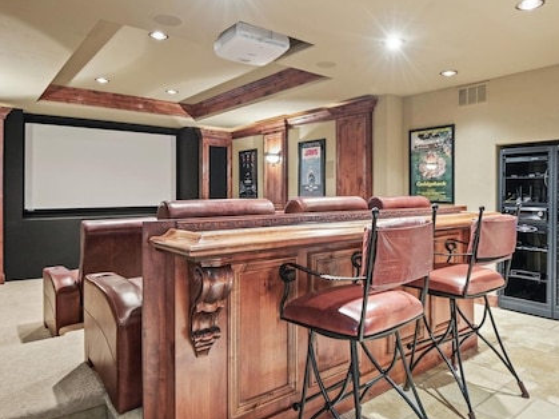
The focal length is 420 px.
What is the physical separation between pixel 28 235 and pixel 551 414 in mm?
6811

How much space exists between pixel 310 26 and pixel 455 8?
106 centimetres

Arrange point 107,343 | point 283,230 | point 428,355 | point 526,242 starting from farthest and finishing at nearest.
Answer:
1. point 526,242
2. point 428,355
3. point 107,343
4. point 283,230

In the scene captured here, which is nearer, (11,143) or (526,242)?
(526,242)

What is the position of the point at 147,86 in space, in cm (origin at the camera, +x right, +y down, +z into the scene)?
(-178, -169, 598)

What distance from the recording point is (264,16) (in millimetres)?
3014

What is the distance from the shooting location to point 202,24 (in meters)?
3.24

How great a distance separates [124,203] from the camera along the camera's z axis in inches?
301

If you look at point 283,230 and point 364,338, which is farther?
point 283,230

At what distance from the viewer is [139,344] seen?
85.2 inches

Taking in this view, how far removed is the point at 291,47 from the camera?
12.8 feet

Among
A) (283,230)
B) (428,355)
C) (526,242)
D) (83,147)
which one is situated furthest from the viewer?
(83,147)

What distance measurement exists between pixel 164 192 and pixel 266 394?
6.50 m

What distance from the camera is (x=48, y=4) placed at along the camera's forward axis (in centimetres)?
294

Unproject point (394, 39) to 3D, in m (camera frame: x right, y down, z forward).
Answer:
(0.96, -1.42, 3.38)

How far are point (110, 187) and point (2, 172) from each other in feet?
5.07

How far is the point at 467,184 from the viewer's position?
4642mm

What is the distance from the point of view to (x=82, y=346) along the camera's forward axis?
3090 mm

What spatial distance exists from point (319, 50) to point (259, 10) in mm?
953

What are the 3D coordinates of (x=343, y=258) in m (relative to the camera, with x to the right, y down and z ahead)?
(0.36, 0.27, 2.29)

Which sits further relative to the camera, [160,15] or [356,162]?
[356,162]

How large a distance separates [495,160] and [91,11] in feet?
13.1

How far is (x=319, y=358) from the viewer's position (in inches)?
88.5
